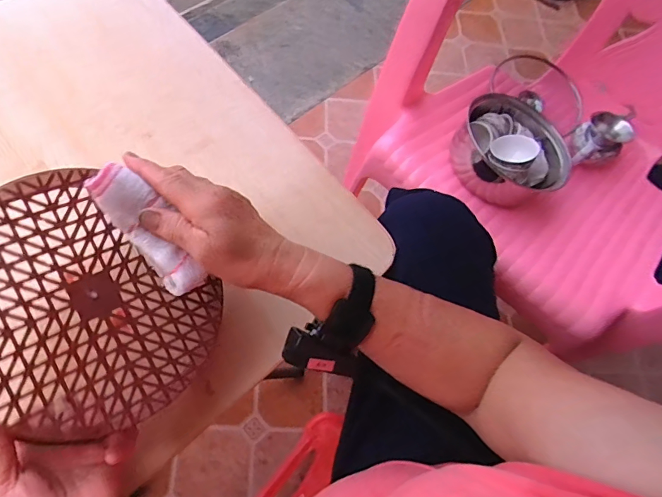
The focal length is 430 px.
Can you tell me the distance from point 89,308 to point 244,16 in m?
1.31

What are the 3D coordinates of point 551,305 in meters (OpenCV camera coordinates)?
(0.297, 0.077, 0.603)

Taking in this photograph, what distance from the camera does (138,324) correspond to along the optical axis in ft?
1.09

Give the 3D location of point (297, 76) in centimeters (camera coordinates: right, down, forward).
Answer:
(-9.3, -46.4, 115.8)

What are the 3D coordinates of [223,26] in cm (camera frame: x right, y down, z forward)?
(-33.8, -69.5, 133.1)

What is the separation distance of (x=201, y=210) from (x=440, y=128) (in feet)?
1.52

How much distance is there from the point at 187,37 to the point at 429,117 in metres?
0.37

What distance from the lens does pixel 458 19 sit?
1300 mm

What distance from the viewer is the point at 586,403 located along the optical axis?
29.6 cm

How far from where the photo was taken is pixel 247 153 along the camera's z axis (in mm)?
511

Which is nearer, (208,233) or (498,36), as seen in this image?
(208,233)

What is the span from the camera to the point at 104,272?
0.33m

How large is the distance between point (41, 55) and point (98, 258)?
347 mm

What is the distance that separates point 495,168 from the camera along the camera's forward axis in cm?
59.3

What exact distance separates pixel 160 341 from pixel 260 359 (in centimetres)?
12.0

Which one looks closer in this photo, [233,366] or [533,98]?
[233,366]

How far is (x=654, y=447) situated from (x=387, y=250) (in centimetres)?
29.4

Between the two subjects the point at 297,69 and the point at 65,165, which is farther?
the point at 297,69

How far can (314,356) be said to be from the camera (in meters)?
0.39

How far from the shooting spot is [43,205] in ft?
1.02

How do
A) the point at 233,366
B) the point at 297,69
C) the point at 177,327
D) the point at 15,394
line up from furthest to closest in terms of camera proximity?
the point at 297,69 > the point at 233,366 > the point at 177,327 > the point at 15,394

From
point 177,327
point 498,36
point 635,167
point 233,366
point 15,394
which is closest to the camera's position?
point 15,394

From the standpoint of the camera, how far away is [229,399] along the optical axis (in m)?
0.42
